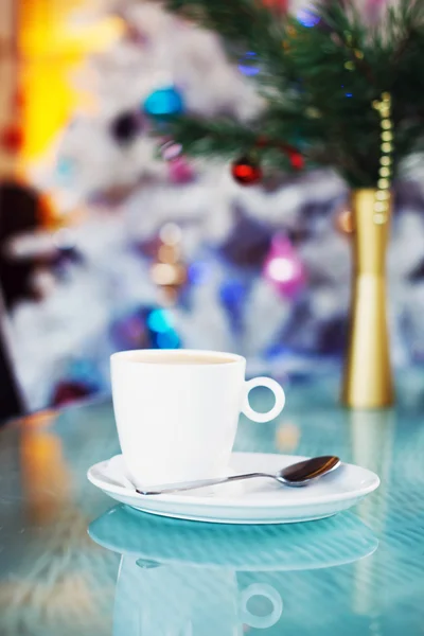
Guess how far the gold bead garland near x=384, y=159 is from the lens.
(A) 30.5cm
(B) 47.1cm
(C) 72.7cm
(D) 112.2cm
D
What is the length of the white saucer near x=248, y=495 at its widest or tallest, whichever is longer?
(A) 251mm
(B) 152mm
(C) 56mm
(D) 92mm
B
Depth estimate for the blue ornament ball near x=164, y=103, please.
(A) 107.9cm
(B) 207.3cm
B
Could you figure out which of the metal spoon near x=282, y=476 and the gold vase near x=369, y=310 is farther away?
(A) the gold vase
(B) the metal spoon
A
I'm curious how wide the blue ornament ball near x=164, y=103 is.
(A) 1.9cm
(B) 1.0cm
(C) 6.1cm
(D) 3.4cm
C
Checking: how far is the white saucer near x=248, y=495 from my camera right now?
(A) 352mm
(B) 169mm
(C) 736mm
C
